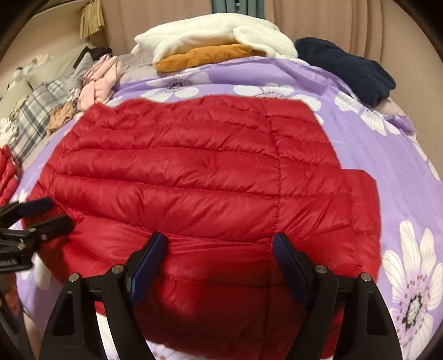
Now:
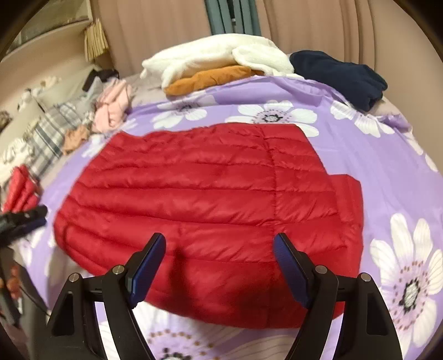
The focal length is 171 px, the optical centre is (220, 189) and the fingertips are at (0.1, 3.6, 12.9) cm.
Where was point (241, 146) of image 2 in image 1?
[237, 124]
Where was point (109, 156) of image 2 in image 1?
[82, 132]
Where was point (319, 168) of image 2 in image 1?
[333, 160]
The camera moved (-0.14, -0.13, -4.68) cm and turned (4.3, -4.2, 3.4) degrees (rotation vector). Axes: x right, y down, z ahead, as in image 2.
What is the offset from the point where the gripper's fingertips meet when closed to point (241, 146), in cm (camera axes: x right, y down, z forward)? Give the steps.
Match in image 1: (237, 124)
Lens distortion: too large to triangulate
Estimated depth ≈ 20.5 cm
Right of the camera ≈ 2.6 cm
Down from the camera ≈ -5.3 cm
Offset = (right, down, depth) - fingertips = (2.6, -5.3, 20.5) - (0.1, 3.6, 12.9) = (2.5, -8.9, 7.6) cm
Is that point where the fingertips would close? no
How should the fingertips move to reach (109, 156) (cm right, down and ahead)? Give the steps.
Match in image 1: (82, 132)
Lens distortion: too large to triangulate
Estimated depth ≈ 25.4 cm
Right of the camera ≈ -19.6 cm
Down from the camera ≈ -5.9 cm
Offset = (right, down, depth) - fingertips = (-19.6, -5.9, 25.4) - (0.1, 3.6, 12.9) = (-19.7, -9.5, 12.5) cm
Is that point where the fingertips would close? no
